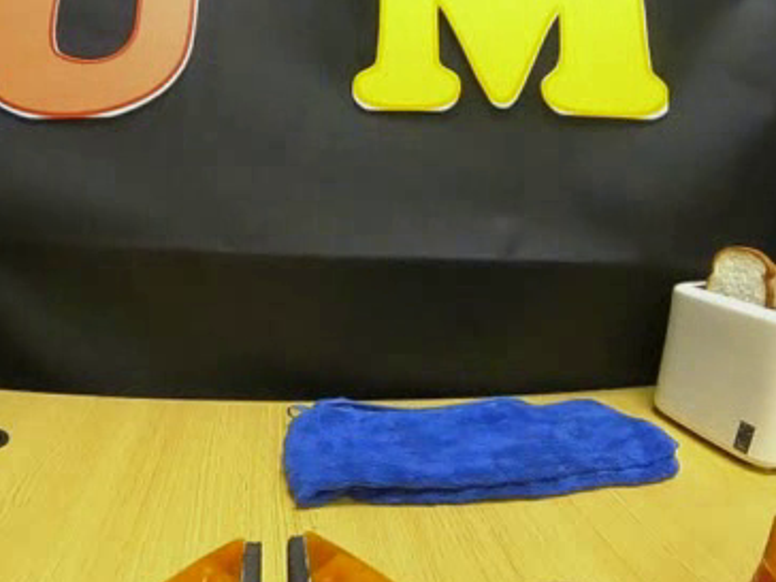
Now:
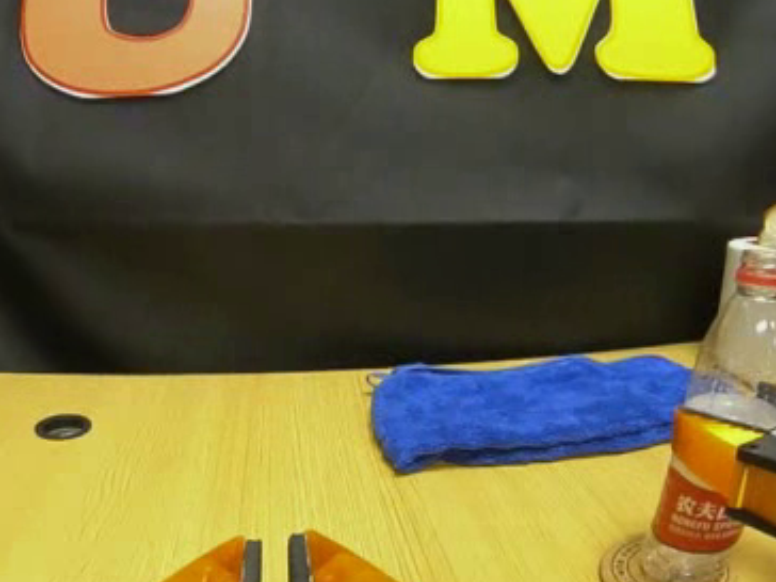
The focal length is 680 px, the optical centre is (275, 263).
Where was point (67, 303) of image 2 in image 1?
[2, 319]
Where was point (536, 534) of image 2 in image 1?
[430, 578]
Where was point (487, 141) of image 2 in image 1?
[425, 175]
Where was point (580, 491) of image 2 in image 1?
[485, 536]
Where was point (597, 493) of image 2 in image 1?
[502, 539]
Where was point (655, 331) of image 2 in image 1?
[591, 375]
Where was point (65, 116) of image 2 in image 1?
[8, 134]
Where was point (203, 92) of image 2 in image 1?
[143, 116]
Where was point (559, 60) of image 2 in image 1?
[503, 94]
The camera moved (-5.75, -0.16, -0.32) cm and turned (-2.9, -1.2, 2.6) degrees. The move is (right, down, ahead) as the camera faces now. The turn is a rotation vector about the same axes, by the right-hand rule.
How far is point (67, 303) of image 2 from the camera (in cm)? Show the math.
Match in image 1: (2, 319)
Lens distortion: too large to triangulate
Estimated depth ≈ 73.9 cm
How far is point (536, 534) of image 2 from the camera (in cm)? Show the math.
Match in image 1: (430, 578)
Lens distortion: too large to triangulate
Estimated depth ≈ 39.1 cm
